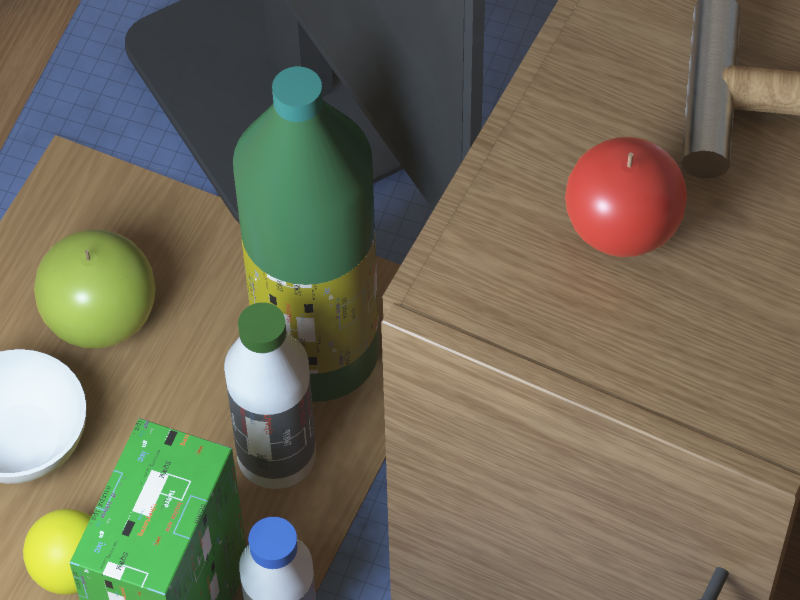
Which is closer to where the photo was taken from, the bottle at pixel (312, 229) or point (133, 235)? Reply in plain English. The bottle at pixel (312, 229) is the nearer one.
Estimate how far from the lens the box at pixel (164, 523) is. Reply in plain English. Maybe 154 cm.
Depth to the ball at pixel (54, 549), please. Reply in plain English. I'd estimate 165 cm.
Which is closest to the camera between point (456, 293) and point (309, 341)? Reply in plain English. That's point (456, 293).
Range to point (792, 141)? Reply in plain English. Its depth is about 143 cm.
The box at pixel (164, 523) and the bottle at pixel (312, 229): distance? Reply in plain English. 21 cm or so.
